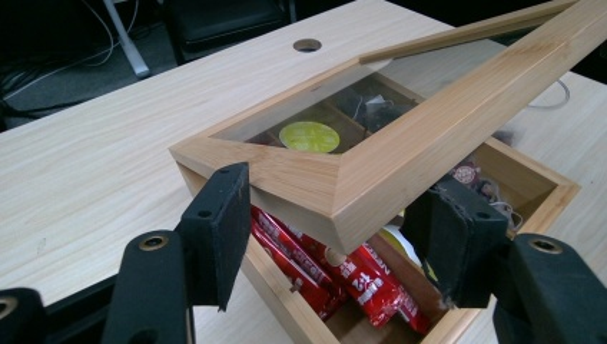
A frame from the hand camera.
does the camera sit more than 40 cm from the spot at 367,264 no
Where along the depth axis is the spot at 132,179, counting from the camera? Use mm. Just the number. 346
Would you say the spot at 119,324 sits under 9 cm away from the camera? yes
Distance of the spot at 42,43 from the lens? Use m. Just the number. 1.458
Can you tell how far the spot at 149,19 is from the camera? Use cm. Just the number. 205.4
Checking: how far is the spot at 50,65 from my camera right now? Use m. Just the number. 1.724
